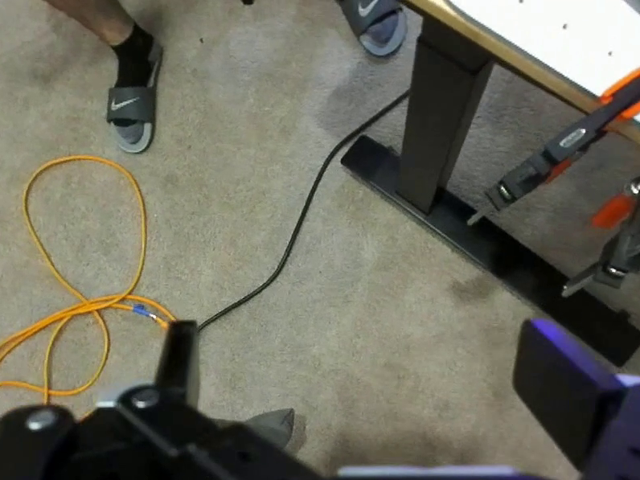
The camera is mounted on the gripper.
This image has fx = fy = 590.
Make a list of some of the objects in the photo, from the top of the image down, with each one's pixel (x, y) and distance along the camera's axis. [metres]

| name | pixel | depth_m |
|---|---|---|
| black sock | [133, 54] | 1.342 |
| gray slide sandal | [137, 104] | 1.365 |

